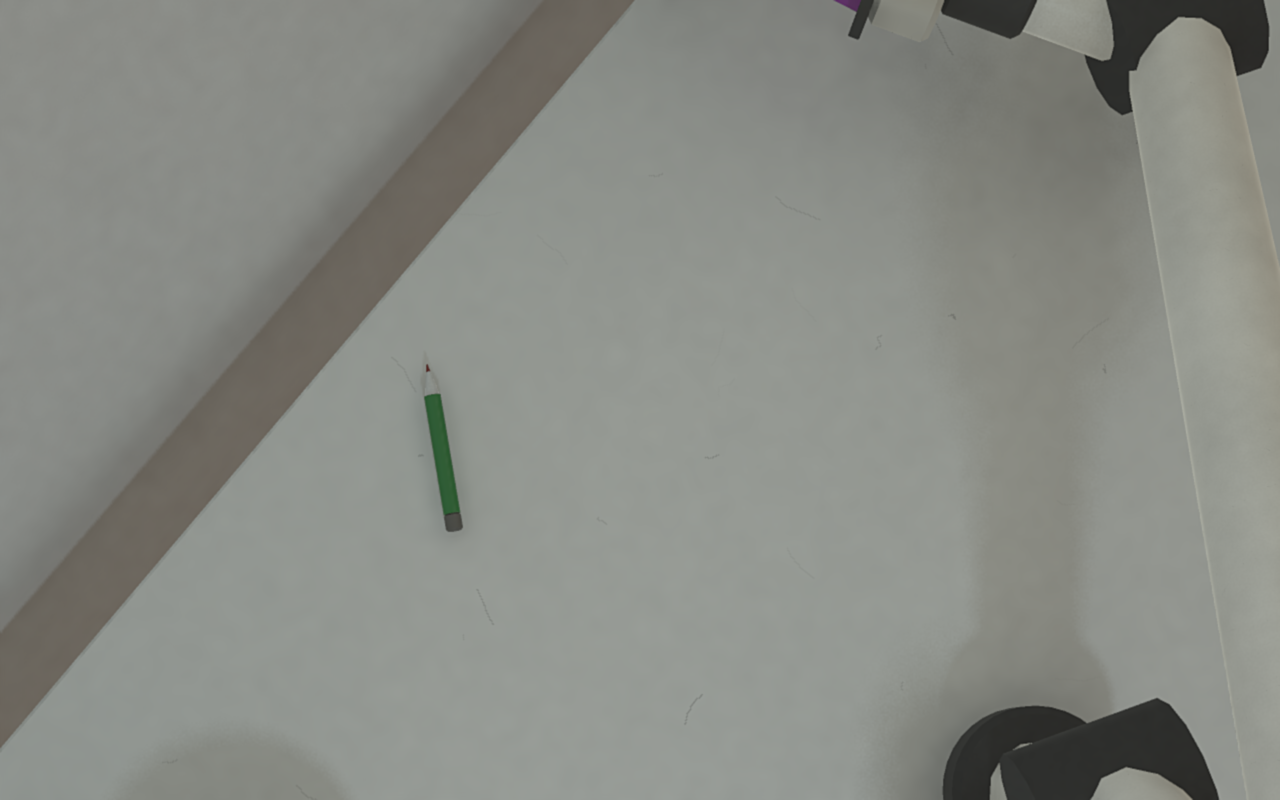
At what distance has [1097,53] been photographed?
914 mm

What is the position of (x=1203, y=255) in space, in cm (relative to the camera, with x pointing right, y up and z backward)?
(23.9, 6.1, -78.4)

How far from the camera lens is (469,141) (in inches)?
43.39

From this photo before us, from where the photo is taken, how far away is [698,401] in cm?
96.2

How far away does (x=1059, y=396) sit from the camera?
3.165 ft

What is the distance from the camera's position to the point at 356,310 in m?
1.14

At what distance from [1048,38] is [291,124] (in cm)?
37.5

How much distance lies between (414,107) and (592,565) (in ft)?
0.85

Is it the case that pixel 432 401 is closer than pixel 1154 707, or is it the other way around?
pixel 1154 707

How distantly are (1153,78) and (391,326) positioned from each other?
401mm

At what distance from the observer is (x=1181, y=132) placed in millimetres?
836

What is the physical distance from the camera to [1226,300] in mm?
764

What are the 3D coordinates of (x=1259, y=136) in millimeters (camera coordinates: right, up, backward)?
(333, 142, -993)

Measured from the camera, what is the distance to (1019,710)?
35.49 inches

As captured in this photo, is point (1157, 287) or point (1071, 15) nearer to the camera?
point (1071, 15)

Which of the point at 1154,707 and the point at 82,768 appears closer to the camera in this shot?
the point at 1154,707

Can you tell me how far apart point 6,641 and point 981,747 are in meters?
0.52

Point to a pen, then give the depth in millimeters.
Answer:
[442, 455], 946 millimeters
